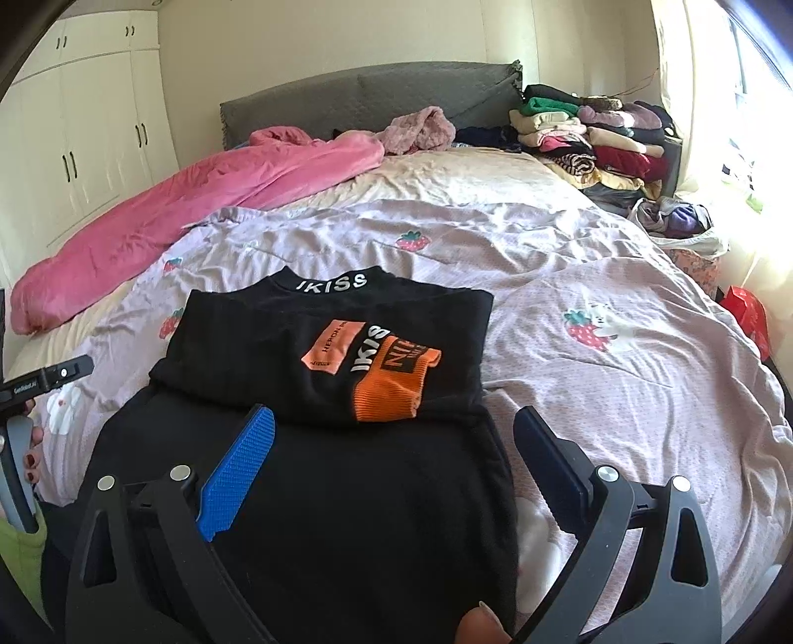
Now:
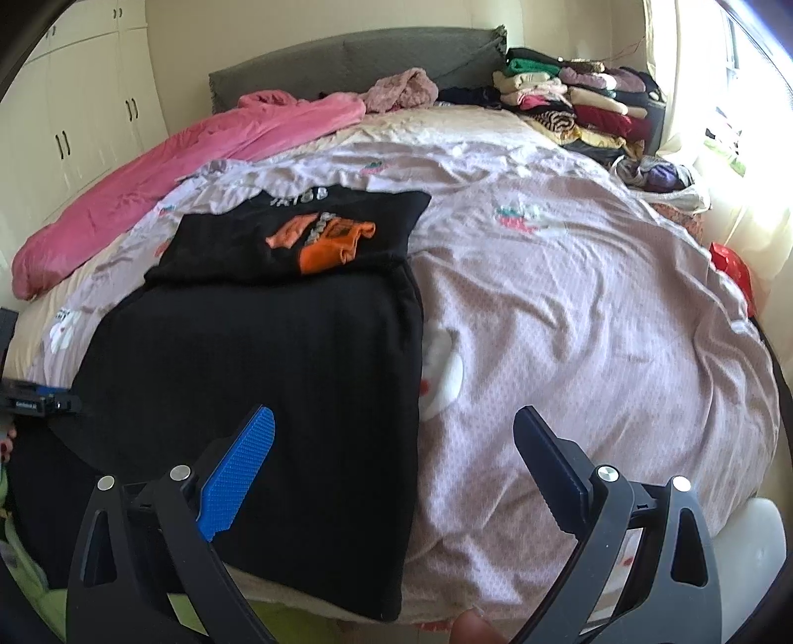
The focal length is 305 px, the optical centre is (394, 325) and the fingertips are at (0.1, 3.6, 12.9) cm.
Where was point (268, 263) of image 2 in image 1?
[309, 396]
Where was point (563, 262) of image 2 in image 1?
[640, 392]
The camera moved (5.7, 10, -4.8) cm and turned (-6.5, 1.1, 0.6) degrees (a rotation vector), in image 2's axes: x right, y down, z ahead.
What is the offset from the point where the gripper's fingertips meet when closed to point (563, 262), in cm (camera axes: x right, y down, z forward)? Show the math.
Same point in image 1: (640, 392)
Lens distortion: too large to triangulate
Estimated depth ~ 27.1 cm
Right of the camera ~ 17.2 cm
Down from the camera ~ -6.4 cm
Offset = (right, down, depth) - fingertips = (17.2, -6.4, 27.1) - (0.1, 3.6, 12.9) = (17.1, -10.0, 14.2) cm
Would closing now pinch that exact spot? no
